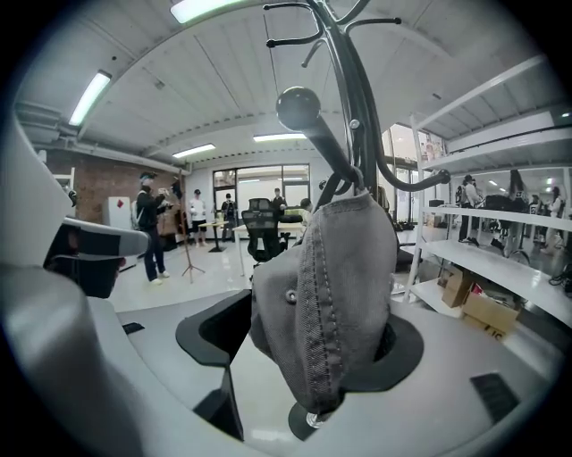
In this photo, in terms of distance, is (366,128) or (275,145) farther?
(275,145)

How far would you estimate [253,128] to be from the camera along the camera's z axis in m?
2.452

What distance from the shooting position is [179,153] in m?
2.471

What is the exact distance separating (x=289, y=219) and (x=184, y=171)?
413.4cm

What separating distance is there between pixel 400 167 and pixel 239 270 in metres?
5.482

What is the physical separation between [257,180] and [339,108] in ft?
9.933

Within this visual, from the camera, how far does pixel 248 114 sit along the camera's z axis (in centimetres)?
205.4

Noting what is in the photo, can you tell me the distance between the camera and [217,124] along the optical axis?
2153 mm

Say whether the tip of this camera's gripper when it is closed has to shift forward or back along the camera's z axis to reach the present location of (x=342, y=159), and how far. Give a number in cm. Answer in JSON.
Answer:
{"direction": "back", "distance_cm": 2.4}

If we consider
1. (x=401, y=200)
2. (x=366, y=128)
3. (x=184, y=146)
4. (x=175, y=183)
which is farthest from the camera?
(x=401, y=200)

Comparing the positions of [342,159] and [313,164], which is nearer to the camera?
[342,159]

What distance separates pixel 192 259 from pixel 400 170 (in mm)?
6494

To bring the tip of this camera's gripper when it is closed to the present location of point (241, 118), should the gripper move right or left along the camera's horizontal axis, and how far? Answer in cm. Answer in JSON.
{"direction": "left", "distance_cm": 95.2}

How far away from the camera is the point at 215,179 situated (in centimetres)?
404.5

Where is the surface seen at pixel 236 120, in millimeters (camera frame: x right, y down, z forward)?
(-1070, -2109, 2139)

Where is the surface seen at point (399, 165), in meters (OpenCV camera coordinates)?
(3.607, -2.085, 3.552)

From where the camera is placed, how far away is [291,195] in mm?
4343

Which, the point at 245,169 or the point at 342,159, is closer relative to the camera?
the point at 342,159

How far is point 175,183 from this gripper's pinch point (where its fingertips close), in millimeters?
2336

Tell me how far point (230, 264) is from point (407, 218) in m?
5.398

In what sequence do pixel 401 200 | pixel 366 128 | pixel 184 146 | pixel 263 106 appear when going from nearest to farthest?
pixel 366 128, pixel 263 106, pixel 184 146, pixel 401 200

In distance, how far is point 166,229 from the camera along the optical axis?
316.2 centimetres

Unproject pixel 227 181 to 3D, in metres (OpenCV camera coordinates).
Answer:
(-2.079, -1.523, 4.066)

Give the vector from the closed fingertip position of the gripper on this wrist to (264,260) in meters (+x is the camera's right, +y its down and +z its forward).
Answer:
(-0.334, 0.375, 1.632)

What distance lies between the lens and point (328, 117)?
2.080 meters

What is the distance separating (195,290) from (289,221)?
5.987 feet

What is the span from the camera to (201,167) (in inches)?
151.87
